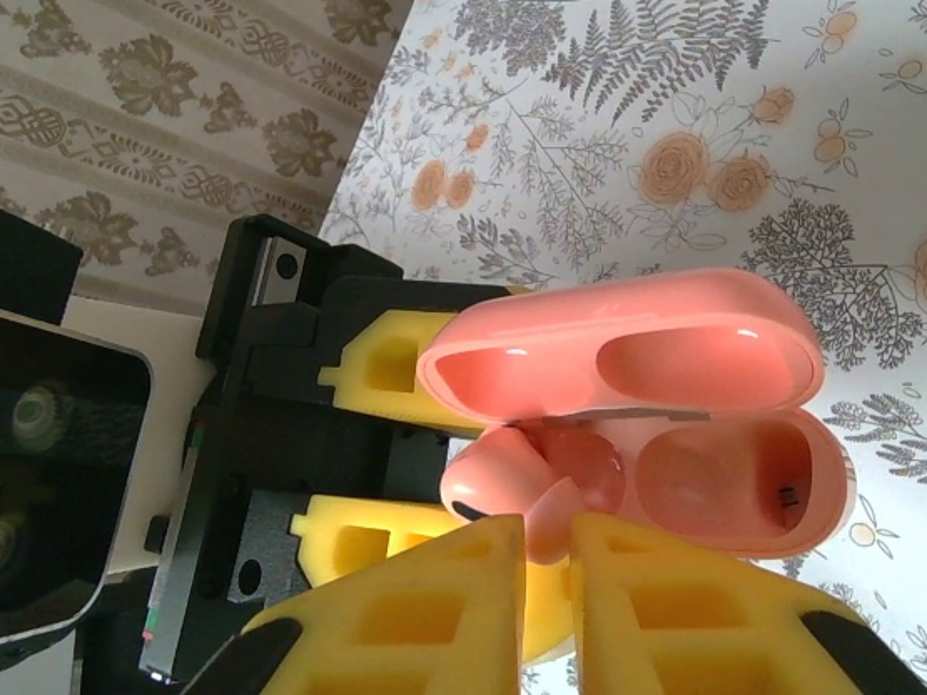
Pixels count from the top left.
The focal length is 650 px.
The sideways direction that takes the gripper away from the lid seen at (707, 339) is left.
To be horizontally centred in the photo, the salmon-pink charging case seen at (640, 398) would need to move left.
